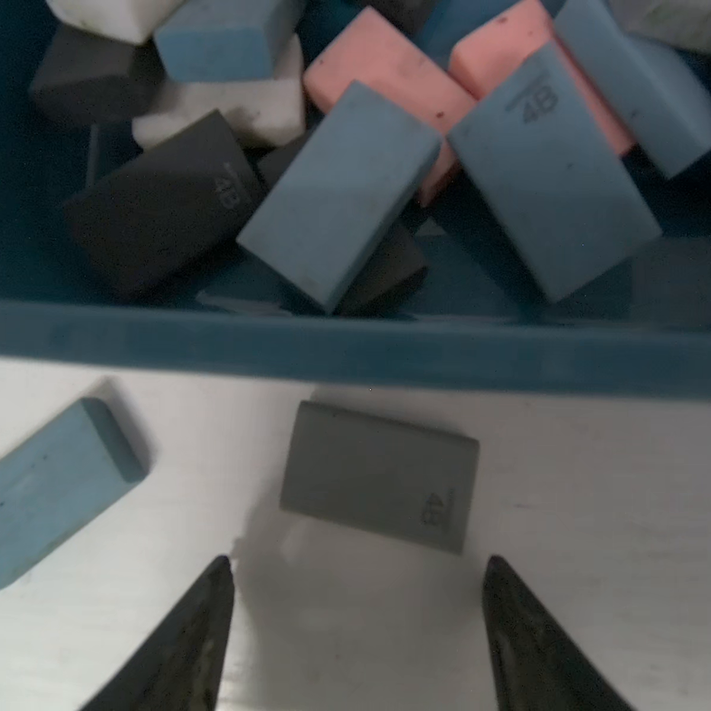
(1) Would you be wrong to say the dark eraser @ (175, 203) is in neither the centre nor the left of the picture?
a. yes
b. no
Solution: a. yes
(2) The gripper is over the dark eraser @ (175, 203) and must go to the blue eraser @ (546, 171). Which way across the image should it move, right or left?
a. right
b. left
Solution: a. right
